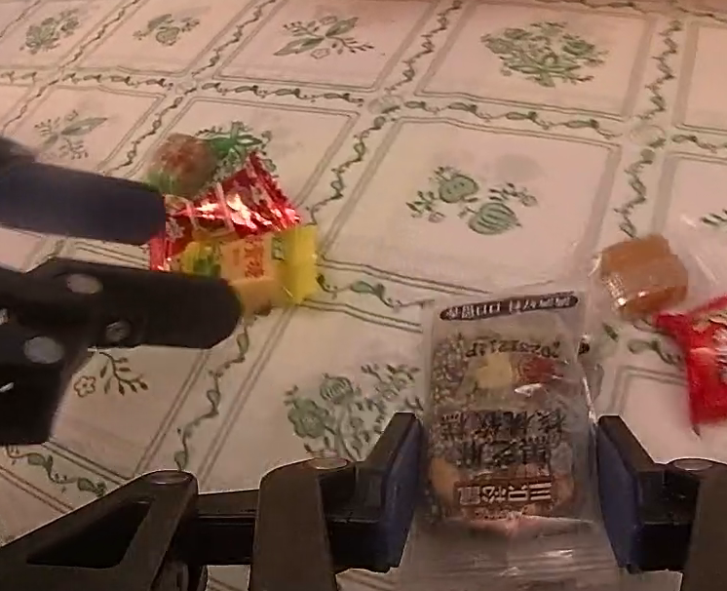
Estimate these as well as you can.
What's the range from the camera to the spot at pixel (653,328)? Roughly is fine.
About 189 mm from the camera.
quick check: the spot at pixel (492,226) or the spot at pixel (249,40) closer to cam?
The spot at pixel (492,226) is closest.
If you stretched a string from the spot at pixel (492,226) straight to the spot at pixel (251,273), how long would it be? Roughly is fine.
They're about 76 mm apart.
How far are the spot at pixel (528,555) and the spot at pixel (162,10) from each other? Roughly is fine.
Estimated: 358 mm.
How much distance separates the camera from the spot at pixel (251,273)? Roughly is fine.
Estimated at 221 mm.
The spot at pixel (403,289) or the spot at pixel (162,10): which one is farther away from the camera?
The spot at pixel (162,10) is deeper.
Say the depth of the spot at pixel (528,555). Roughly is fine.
Around 124 mm.
